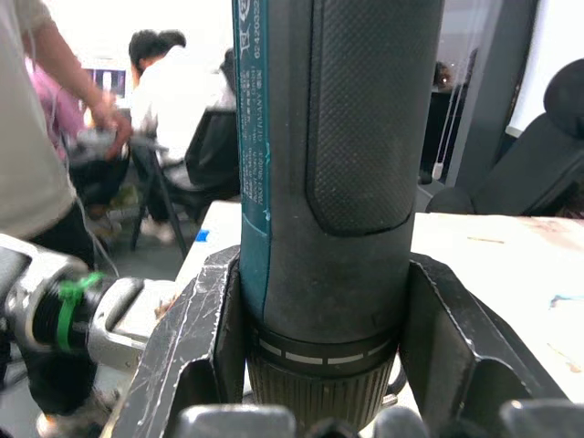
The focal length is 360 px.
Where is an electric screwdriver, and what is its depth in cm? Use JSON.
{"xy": [333, 75], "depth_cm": 5.5}
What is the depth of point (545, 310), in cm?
40.5
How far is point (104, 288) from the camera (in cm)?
24.1
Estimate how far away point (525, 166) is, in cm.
87.5
